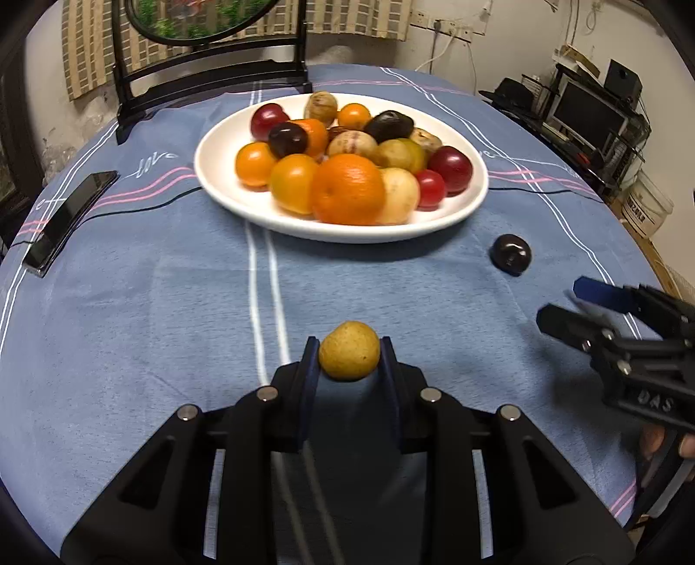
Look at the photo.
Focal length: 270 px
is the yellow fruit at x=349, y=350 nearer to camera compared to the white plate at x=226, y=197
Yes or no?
yes
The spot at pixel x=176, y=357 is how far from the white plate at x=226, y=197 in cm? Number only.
9.5
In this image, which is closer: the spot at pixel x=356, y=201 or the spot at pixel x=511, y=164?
spot at pixel x=356, y=201
